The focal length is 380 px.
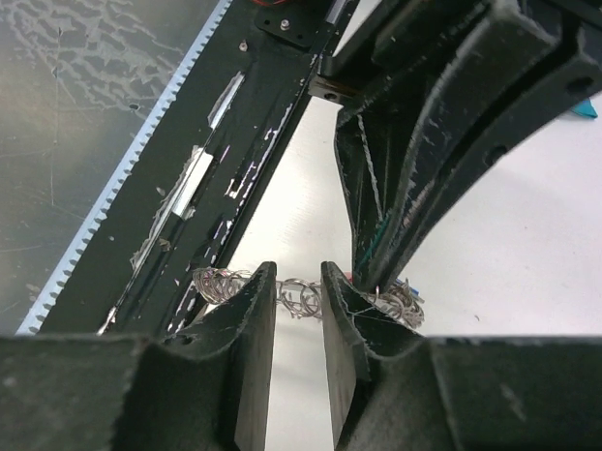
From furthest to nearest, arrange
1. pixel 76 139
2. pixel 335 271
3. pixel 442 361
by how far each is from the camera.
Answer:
1. pixel 76 139
2. pixel 335 271
3. pixel 442 361

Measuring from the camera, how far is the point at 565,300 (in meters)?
0.387

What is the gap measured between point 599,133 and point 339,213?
1.089 ft

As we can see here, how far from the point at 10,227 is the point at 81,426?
40.6 cm

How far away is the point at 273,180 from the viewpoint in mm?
387

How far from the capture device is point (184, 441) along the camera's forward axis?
4.1 cm

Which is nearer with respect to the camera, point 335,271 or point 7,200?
point 335,271

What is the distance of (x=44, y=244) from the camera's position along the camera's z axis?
0.347m

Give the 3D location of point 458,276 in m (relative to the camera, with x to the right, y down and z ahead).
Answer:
(0.160, 0.052, 0.382)

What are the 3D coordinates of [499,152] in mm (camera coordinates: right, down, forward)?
(73, -27, 138)

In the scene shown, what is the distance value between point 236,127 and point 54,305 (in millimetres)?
238

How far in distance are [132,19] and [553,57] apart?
43.3cm

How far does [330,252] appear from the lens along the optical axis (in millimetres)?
375

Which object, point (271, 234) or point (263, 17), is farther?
point (263, 17)

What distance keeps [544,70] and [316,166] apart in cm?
29.0

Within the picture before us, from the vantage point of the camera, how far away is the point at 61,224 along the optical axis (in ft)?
1.158

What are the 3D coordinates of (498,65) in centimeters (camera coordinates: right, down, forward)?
(5.6, -4.6, 10.6)

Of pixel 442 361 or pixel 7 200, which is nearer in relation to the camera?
pixel 442 361

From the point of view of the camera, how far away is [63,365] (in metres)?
0.033

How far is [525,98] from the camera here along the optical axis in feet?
0.383

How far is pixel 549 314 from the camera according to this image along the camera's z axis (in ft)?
1.253

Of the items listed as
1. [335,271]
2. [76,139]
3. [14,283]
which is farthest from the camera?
[76,139]

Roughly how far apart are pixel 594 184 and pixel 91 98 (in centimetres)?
55.5
